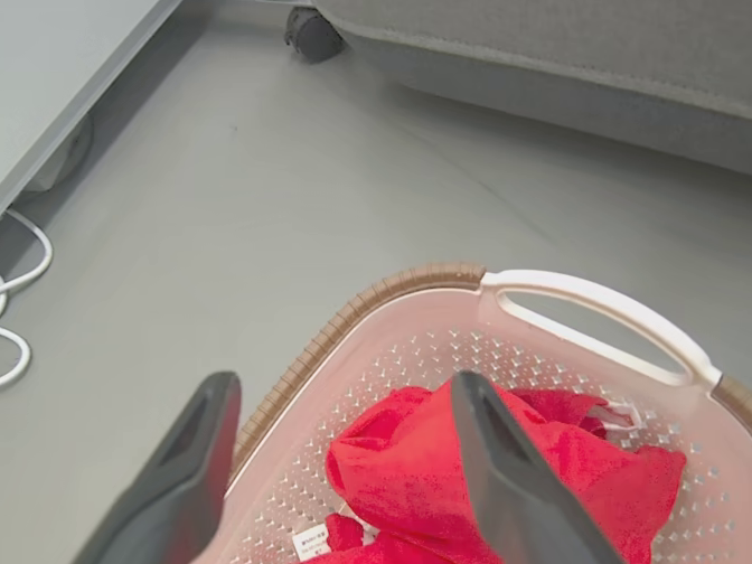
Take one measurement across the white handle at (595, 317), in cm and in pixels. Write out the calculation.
Physical size ≈ 10.8 cm
Opposite edges: (497, 273), (720, 373)
Size in the image = √((720 - 497)² + (373 - 273)²) = 244 px
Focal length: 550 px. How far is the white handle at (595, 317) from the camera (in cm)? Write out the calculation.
Distance = focal length × physical size / size in the image = 550 × 10.8 / 244 = 24.3 cm
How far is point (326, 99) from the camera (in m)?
0.587
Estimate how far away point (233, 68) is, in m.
0.639
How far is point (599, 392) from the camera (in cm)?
29.6
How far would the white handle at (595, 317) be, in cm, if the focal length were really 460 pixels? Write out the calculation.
Distance = focal length × physical size / size in the image = 460 × 10.8 / 244 = 20.4 cm
